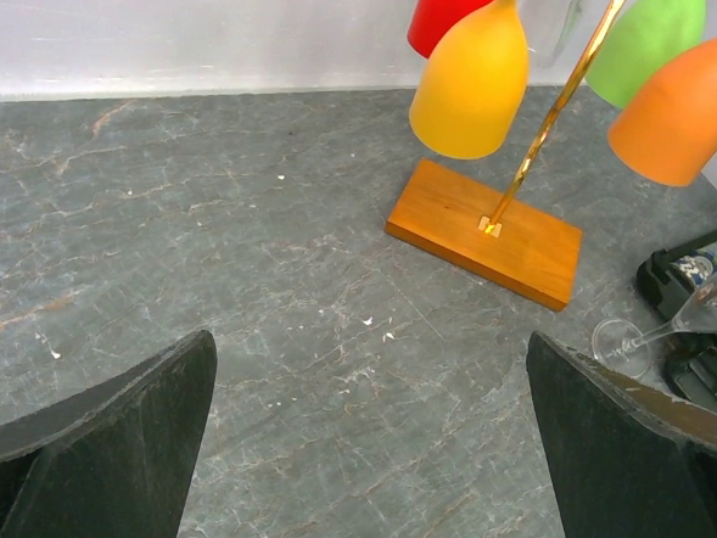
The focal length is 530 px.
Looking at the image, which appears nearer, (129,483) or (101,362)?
(129,483)

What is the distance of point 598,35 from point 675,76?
2.62 inches

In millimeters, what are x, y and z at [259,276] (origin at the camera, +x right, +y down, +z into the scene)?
(-95, 8, 517)

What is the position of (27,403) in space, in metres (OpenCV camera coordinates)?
(-0.254, 0.104, 0.410)

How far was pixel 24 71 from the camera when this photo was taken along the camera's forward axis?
0.599 meters

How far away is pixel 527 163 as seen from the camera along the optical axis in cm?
52.5

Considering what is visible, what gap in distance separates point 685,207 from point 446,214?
0.387 m

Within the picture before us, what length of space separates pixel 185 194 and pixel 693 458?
0.550 m

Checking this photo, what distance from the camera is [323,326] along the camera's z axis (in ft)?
1.631

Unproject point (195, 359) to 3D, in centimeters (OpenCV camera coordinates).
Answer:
(-4.0, 2.2, 13.1)

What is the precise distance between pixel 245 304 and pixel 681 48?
0.440 meters

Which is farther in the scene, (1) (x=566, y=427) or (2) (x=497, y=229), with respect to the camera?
(2) (x=497, y=229)

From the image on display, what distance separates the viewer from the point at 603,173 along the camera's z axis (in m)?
0.727

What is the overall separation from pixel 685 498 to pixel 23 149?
64.1 cm

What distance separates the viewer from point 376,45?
0.715 metres

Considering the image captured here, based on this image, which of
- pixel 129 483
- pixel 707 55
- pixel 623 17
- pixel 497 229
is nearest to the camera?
pixel 129 483

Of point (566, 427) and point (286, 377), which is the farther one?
point (286, 377)

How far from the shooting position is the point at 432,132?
1.369 feet

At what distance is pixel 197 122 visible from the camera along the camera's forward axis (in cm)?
62.8

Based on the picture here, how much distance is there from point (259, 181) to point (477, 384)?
31.8cm

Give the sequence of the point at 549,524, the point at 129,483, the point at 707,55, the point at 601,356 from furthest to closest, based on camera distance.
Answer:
the point at 601,356, the point at 549,524, the point at 707,55, the point at 129,483

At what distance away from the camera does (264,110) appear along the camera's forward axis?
663 mm

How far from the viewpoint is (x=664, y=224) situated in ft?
2.250
